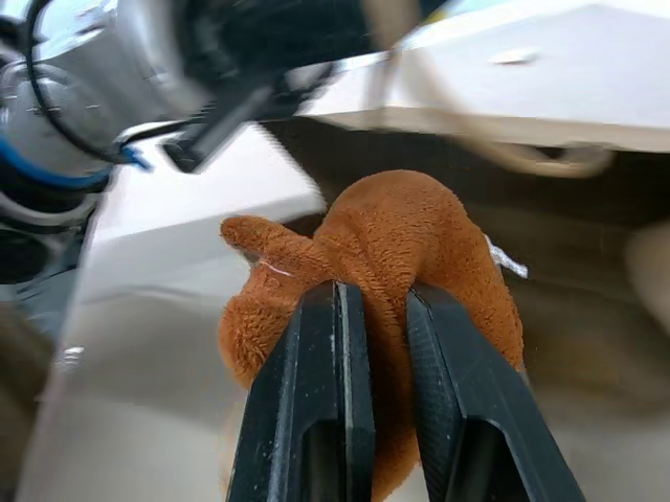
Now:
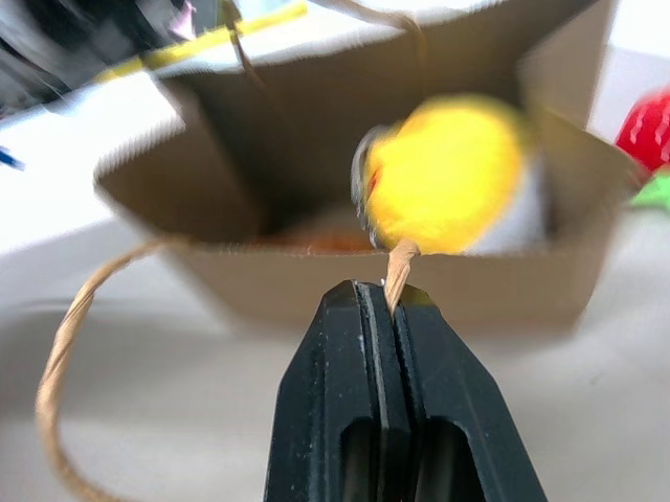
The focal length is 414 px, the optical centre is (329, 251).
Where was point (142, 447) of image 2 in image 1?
[212, 459]
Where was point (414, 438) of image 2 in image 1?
on the gripper
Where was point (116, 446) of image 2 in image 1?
[188, 453]
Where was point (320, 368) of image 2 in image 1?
on the gripper
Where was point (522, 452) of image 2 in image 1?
on the gripper
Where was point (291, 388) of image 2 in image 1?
on the gripper
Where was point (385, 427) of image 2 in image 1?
on the gripper
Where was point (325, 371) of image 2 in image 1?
on the gripper
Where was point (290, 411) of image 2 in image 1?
on the gripper
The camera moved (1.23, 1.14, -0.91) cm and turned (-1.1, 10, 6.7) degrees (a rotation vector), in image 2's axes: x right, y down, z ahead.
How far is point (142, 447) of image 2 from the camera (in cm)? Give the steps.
Same point in image 1: (212, 459)
Lens distortion: small
Without the rotation = (212, 459) rotated by (1.1, -10, -6.7) degrees = (158, 479)
Parallax in y = 479 - 447 = 32 px
Pixels from centre = 479 - 251 = 228 px
Depth = (focal length · move down - pixels from centre · move ahead) / parallax = (414 · 1.14 - 228 · (-0.91)) / 32 = (471.96 - (-207.48)) / 32 = 679.44 / 32 = 21.2 cm
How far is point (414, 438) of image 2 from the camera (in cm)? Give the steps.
Same point in image 1: it moves with the camera, so can't triangulate
Depth ≈ 5.7 cm
